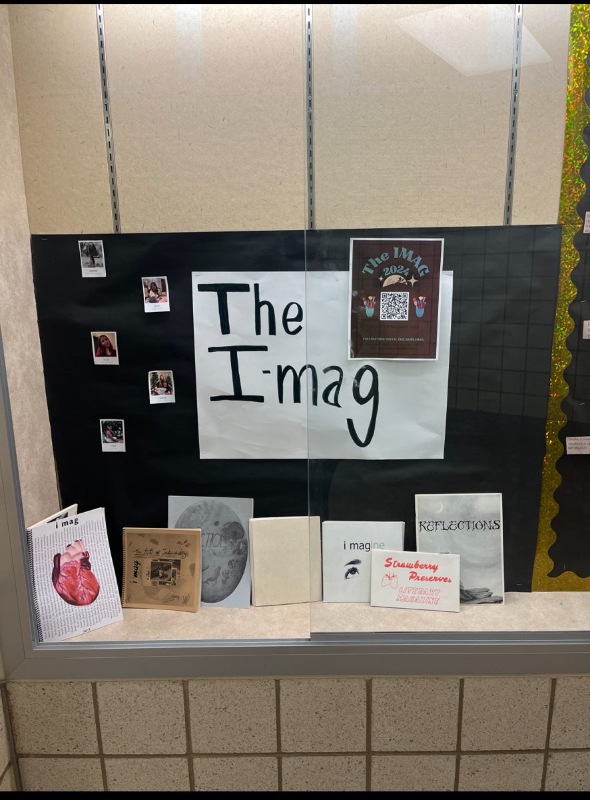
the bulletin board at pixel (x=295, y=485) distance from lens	1.39m
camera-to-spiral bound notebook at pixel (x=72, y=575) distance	1.31m
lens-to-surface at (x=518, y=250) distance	1.21m
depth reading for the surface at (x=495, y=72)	1.14m
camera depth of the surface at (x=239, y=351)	1.35m
